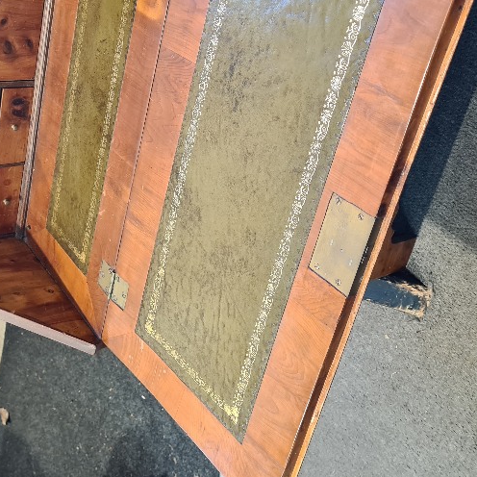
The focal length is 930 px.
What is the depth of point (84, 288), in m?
1.383
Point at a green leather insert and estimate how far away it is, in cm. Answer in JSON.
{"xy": [260, 137], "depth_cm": 106.9}
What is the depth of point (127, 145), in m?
1.273
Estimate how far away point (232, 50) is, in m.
1.097
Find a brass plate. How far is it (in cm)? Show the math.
Position in the image: (341, 243)
Endpoints: (334, 287), (349, 202)
Apparent span = sqrt((349 - 334)**2 + (287 - 202)**2) = 86 px
Real span ~ 9.1 cm
Distance from the camera = focal length * real span / apparent span = 930 * 9.1 / 86 = 98.4 cm
